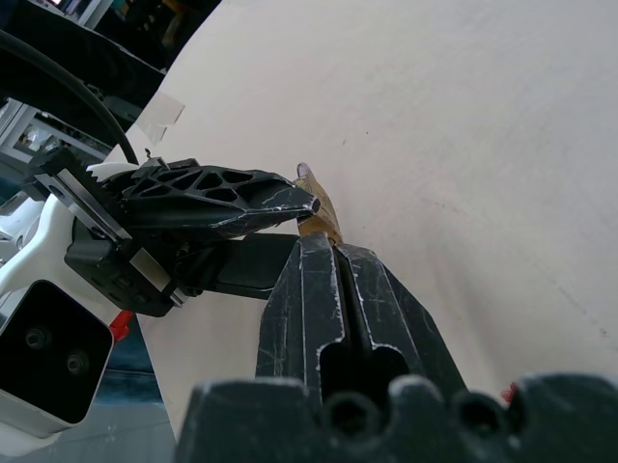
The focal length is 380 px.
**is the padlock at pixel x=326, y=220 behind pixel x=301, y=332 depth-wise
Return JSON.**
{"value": true}

